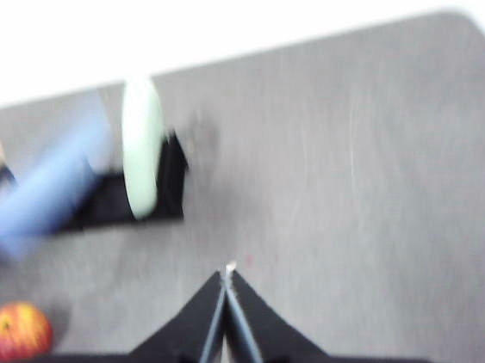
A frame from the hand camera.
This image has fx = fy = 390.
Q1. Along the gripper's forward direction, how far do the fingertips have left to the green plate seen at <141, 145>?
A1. Estimated 0.351 metres.

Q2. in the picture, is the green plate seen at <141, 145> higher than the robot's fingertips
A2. Yes.

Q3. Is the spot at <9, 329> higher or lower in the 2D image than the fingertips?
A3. In the 2D image, the spot at <9, 329> appears lower than the fingertips.

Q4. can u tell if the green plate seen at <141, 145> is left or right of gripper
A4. Should be left.

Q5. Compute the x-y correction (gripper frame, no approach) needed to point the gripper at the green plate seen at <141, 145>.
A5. Move the gripper 0.103 metres to the left and 0.031 metres down.

